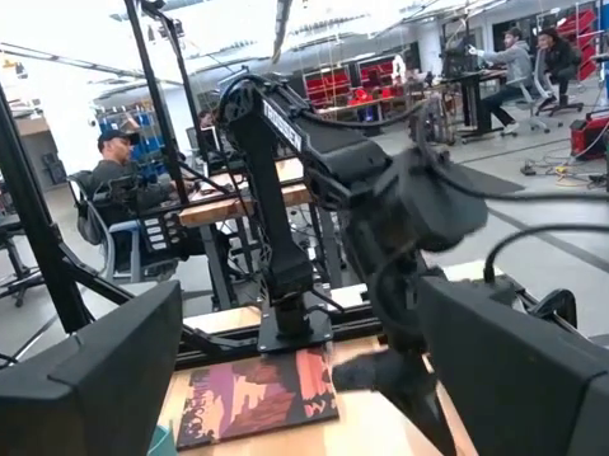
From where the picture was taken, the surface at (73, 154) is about 450.4 centimeters away.
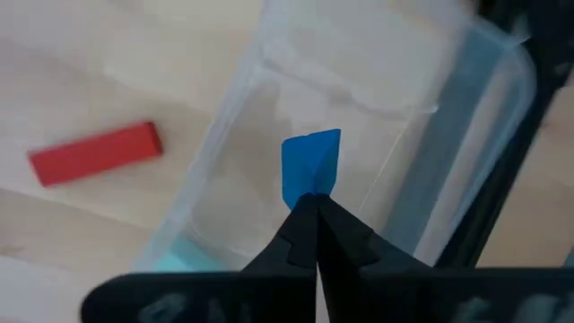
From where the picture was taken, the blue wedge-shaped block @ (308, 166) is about 11.7 centimeters away.
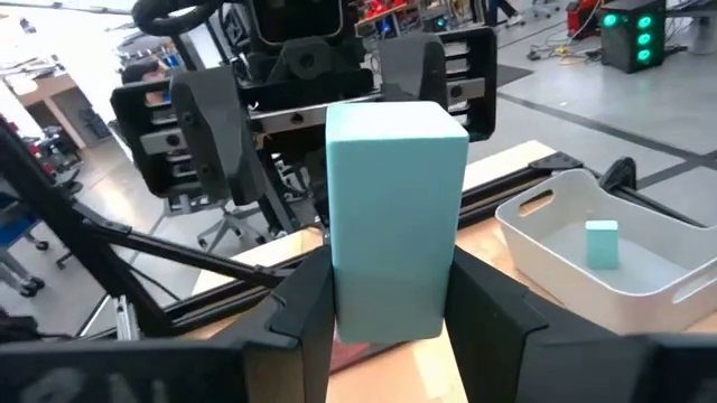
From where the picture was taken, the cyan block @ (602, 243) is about 39.7 centimeters away.
